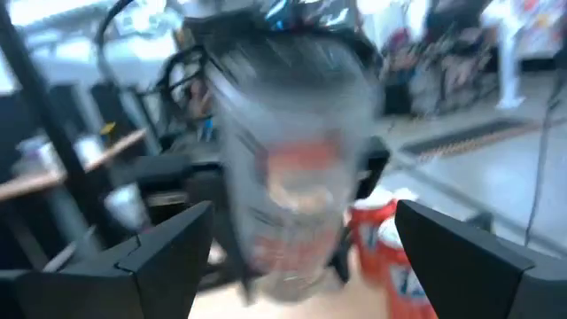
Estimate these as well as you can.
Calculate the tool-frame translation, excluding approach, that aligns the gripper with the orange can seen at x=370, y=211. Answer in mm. Right 101 mm, down 127 mm
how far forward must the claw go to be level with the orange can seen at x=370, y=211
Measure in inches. Around 8.4 in
